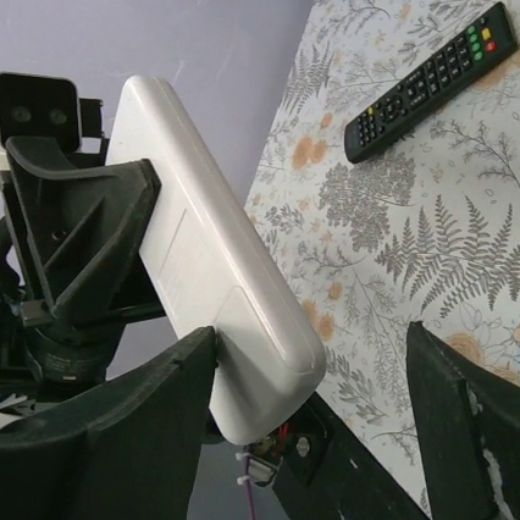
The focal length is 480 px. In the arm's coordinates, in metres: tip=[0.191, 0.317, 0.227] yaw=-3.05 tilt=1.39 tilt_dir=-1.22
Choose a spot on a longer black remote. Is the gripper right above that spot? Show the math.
Longer black remote: at (431, 83)
Where the gripper would land: (310, 339)
Offset right in the image ≈ -0.084 m, ignoring height (the point only appears right of the landing spot because of the viewpoint)
Offset up in the image ≈ 0.272 m
Image right, in the arm's axes = (cos(yaw), sin(yaw)) = (cos(-3.05), sin(-3.05)) = (-0.996, -0.091)
Image up, in the arm's axes = (-sin(yaw), cos(yaw)) = (0.091, -0.996)
Move = offset right × image right + offset up × image up = -0.084 × (-0.996, -0.091) + 0.272 × (0.091, -0.996) = (0.108, -0.263) m
Target = tip + move = (0.191, 0.317) + (0.108, -0.263) = (0.299, 0.054) m
Distance to move = √(0.108² + (-0.263)²) = 0.284 m
Lined up (within 0.02 m)? 0.284 ≥ 0.02, so no
